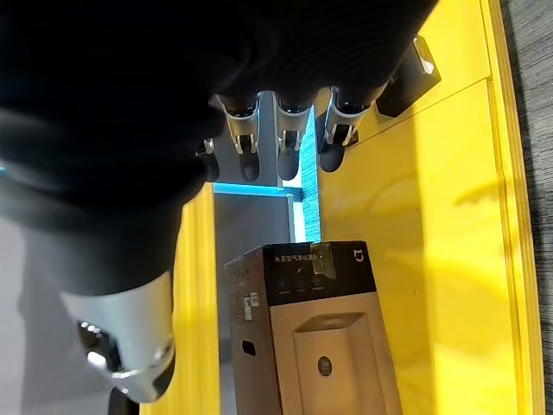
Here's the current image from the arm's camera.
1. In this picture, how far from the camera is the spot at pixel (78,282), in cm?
Depth: 6.9 cm.
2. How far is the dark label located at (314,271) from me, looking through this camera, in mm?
It's about 520 mm away.
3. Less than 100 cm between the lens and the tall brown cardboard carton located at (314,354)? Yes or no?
yes
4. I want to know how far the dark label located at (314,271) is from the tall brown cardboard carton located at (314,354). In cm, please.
I'd say 15.2 cm.
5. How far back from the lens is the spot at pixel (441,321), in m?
0.419 m.
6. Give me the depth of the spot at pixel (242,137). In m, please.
The camera is 0.147 m from the spot at pixel (242,137).
